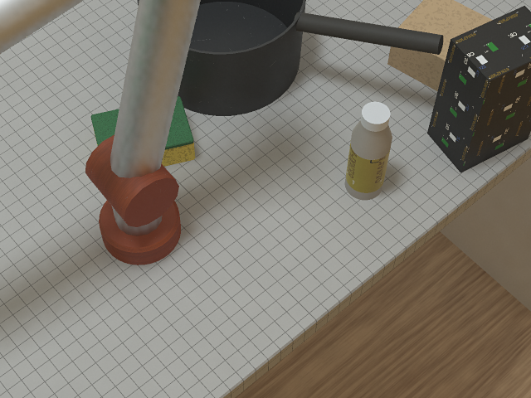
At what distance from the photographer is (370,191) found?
3.566ft

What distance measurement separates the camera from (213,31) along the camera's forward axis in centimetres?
124.0

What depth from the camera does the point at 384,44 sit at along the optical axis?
1073 millimetres

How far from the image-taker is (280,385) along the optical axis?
183.1 centimetres

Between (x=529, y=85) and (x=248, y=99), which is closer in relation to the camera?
(x=529, y=85)

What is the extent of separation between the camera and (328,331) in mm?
1896

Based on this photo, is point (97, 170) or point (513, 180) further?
point (513, 180)

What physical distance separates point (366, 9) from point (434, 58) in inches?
6.24

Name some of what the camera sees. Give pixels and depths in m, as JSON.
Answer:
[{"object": "pot", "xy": [270, 60], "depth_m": 1.109}]

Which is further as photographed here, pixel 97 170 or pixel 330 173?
pixel 330 173

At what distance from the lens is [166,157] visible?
1110mm

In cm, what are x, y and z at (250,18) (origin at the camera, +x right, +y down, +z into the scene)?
(-1.9, -23.7, 125.3)

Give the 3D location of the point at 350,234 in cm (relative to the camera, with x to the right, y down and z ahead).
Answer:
(9.6, 4.0, 107.7)

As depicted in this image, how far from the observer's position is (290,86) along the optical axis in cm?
119.5

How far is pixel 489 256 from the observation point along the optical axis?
1.928 metres

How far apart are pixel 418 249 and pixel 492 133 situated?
0.934 metres

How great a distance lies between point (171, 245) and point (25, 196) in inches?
7.46

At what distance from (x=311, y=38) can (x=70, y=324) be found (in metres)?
0.489
